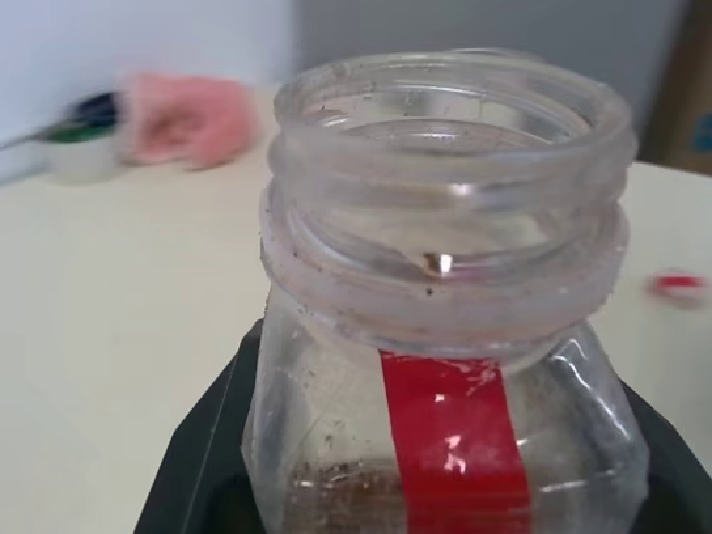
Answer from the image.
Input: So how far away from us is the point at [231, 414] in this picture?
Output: 2.8 inches
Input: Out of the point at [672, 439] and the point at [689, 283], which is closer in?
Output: The point at [672, 439]
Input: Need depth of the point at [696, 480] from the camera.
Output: 2.5 inches
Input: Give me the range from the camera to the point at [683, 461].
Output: 2.6 inches
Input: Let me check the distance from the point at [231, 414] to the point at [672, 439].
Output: 2.3 inches
